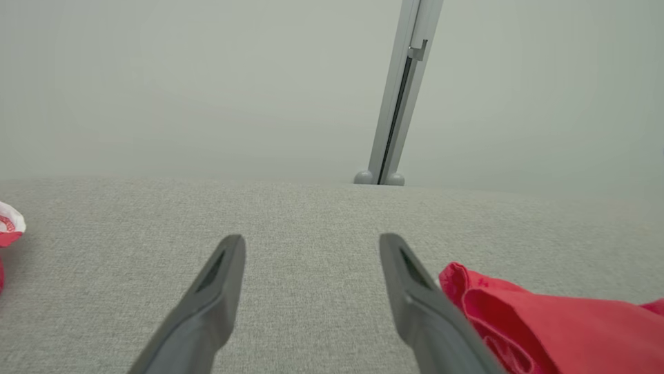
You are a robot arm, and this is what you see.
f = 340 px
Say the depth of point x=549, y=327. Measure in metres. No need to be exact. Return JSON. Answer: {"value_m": 0.15}
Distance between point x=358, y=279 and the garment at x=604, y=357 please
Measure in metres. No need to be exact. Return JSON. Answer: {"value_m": 0.14}
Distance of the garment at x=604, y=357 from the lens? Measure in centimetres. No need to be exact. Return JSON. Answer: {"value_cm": 14}
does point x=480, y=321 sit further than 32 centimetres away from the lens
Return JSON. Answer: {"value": false}
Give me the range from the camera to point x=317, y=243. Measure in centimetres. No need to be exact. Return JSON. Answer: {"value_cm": 28}
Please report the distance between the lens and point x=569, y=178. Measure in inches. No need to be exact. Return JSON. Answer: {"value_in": 32}
